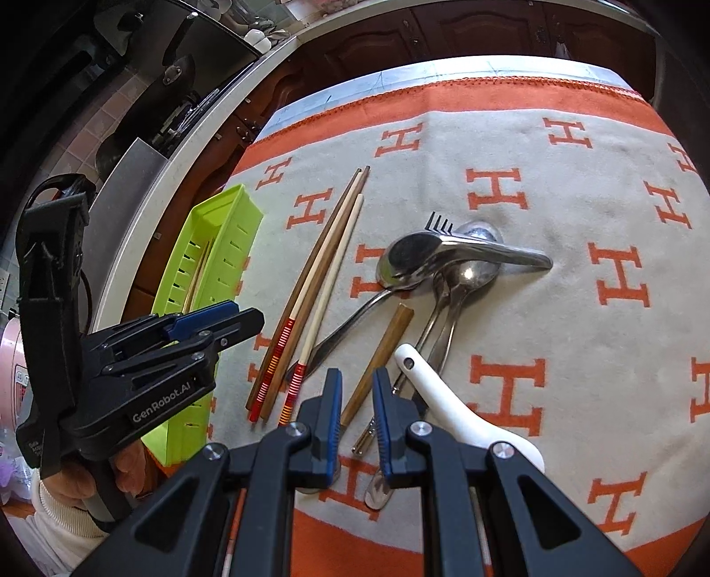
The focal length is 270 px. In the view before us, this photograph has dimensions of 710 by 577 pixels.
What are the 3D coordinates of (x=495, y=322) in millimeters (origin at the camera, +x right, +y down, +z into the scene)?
(83, 10, 146)

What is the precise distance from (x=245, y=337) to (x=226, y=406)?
9.6 centimetres

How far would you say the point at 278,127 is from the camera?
0.39m

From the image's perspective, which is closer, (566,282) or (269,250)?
(566,282)

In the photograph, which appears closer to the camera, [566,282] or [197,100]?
[566,282]

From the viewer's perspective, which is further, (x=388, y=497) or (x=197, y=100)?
(x=197, y=100)

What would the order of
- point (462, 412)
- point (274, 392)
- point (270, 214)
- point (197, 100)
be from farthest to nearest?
point (197, 100)
point (270, 214)
point (274, 392)
point (462, 412)

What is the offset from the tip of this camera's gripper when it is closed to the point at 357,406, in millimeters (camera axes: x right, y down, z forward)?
(0, 27, 35)

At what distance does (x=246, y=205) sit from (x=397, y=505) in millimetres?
302

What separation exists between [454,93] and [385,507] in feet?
1.30

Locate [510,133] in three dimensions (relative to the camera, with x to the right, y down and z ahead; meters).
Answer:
(0.141, -0.158, 0.182)

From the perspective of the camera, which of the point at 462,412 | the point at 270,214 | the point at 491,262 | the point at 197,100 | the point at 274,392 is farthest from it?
the point at 197,100

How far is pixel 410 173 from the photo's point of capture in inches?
8.42

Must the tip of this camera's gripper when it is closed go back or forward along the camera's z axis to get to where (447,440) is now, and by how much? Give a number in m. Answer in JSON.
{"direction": "back", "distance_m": 0.057}

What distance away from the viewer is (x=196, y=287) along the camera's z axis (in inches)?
11.65

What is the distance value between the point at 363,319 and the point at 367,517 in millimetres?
135

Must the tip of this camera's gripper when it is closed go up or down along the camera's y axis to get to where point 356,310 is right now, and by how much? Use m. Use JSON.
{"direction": "up", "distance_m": 0.034}

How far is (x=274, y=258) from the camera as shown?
0.25 m

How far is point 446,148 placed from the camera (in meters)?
0.21

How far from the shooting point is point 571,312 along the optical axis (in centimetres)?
12.5

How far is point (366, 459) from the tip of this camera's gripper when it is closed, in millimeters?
63

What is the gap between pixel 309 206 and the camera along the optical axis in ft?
0.84

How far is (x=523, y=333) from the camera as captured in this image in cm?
13.6

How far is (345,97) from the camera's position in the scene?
0.34 m

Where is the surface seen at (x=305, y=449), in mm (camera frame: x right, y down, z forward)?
(-15, 44, 75)

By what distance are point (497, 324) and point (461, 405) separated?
0.176 ft

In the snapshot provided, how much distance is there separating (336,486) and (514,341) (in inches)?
5.67
